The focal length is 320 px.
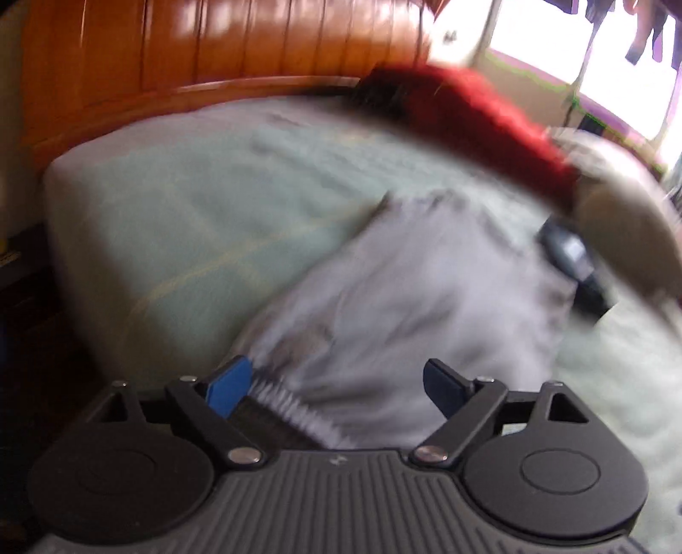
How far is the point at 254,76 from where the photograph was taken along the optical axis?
2.029 feet

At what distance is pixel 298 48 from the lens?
2.144ft

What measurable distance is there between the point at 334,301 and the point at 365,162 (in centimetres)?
32.8

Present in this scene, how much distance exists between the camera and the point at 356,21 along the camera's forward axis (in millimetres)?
725

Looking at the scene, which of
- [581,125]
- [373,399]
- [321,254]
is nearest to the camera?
[373,399]

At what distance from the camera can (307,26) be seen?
0.624 m

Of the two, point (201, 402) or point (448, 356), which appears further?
point (448, 356)

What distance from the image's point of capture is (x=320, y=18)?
631 mm

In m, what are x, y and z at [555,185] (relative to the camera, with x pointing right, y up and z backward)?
(0.521, 0.247, -0.607)

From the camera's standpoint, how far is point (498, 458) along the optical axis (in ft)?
0.180

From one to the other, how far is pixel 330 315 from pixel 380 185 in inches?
10.32

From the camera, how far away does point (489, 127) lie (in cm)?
64.4

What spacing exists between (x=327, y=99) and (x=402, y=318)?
0.827 m

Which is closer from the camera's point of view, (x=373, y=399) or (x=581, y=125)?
(x=373, y=399)

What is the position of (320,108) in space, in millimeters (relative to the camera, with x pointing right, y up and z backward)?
(-44, 443, -695)

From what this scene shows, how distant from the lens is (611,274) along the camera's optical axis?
0.416 meters

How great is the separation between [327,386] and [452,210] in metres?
0.253

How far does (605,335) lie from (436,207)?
0.834 ft

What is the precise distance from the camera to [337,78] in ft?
2.668

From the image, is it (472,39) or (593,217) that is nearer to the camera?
(593,217)

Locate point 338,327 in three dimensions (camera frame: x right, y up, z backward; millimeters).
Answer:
(0, -21, -171)

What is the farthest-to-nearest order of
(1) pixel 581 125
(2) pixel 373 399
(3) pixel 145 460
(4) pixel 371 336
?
(1) pixel 581 125 → (4) pixel 371 336 → (2) pixel 373 399 → (3) pixel 145 460

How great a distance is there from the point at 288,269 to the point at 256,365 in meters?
0.107
